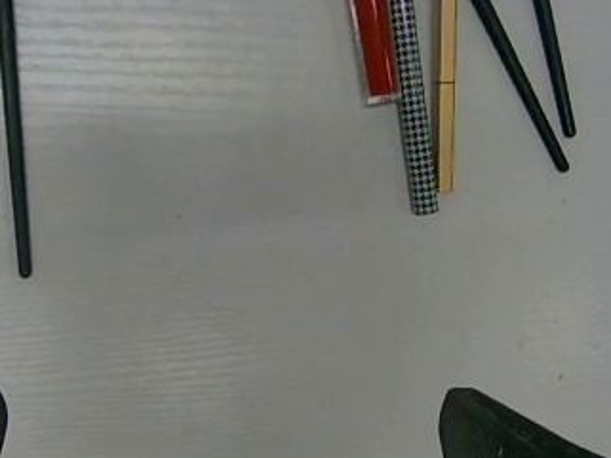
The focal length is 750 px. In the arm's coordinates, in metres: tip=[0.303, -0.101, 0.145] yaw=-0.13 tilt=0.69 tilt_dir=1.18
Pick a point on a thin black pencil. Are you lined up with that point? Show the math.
Thin black pencil: at (18, 196)
Where the gripper would land if lowered vertically: (162, 286)
Offset right in the picture ~ -0.049 m
Offset up in the picture ~ 0.034 m
Picture right, in the arm's axes = (cos(yaw), sin(yaw)) = (cos(-0.13), sin(-0.13)) = (0.992, -0.130)
Picture up, in the arm's axes = (-sin(yaw), cos(yaw)) = (0.130, 0.992)
Move = offset right * picture right + offset up * picture up = -0.049 * (0.992, -0.130) + 0.034 * (0.130, 0.992) = (-0.044, 0.040) m
New position = tip + move = (0.303, -0.101) + (-0.044, 0.040) = (0.259, -0.061) m
Distance to move = sqrt((-0.044)**2 + 0.040**2) = 0.059 m
Lined up (within 0.02 m)? 0.059 >= 0.02, so no
